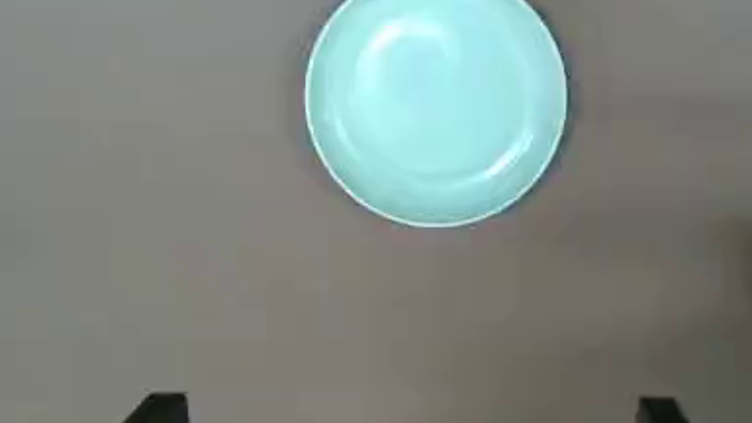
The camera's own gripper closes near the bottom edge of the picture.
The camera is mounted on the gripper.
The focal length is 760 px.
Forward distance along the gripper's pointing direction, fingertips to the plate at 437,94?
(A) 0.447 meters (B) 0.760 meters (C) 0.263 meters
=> A
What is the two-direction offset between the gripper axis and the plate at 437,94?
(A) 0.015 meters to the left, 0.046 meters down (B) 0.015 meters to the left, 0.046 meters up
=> B
